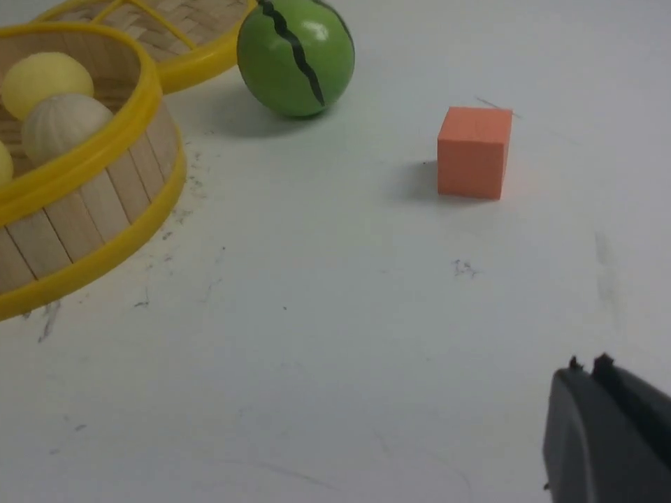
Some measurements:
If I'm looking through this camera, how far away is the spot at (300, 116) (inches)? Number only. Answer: 16.7
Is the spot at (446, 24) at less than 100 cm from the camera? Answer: yes
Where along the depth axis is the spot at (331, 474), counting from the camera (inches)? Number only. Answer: 9.2
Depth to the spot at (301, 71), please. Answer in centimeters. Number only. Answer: 37.8
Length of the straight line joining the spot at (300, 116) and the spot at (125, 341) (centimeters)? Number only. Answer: 19.9
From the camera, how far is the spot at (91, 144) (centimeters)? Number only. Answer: 30.6
